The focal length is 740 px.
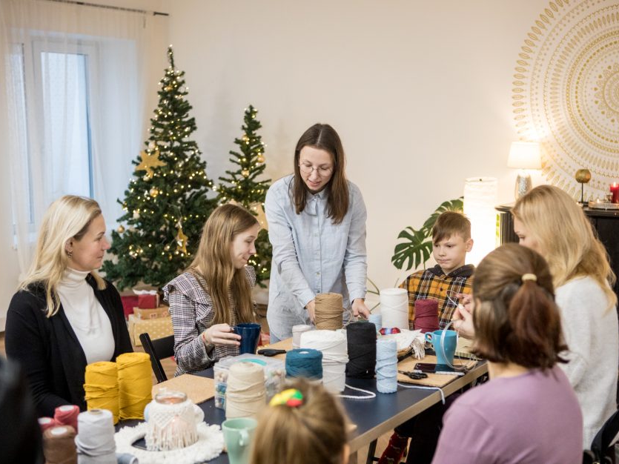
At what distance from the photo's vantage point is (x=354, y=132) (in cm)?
600

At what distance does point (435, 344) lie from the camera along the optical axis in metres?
2.40

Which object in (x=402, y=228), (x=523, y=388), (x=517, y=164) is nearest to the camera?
(x=523, y=388)

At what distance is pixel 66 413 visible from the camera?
5.71 ft

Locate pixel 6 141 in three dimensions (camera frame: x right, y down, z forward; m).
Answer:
(-2.43, -0.73, 5.95)

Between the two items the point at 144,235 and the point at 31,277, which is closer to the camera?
the point at 31,277

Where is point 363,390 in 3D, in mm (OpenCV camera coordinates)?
(160, 468, 2175)

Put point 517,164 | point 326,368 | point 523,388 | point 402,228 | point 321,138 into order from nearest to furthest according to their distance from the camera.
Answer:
point 523,388, point 326,368, point 321,138, point 517,164, point 402,228

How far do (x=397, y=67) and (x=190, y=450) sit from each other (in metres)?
4.48

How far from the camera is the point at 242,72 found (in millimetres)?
6670

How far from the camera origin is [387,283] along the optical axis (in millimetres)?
5967

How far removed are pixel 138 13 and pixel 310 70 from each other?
68.7 inches

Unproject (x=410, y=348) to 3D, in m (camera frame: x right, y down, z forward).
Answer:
(0.35, 0.41, 2.57)

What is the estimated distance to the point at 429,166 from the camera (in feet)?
18.5

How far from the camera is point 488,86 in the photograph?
5.33 meters

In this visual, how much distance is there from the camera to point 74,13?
6176mm

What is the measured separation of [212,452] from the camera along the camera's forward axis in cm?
172

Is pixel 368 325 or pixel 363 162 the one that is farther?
pixel 363 162

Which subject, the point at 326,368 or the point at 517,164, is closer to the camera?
the point at 326,368

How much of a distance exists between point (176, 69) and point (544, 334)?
611 cm

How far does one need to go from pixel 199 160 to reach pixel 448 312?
149 inches

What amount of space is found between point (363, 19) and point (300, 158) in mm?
3250

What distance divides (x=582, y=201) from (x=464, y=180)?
883mm
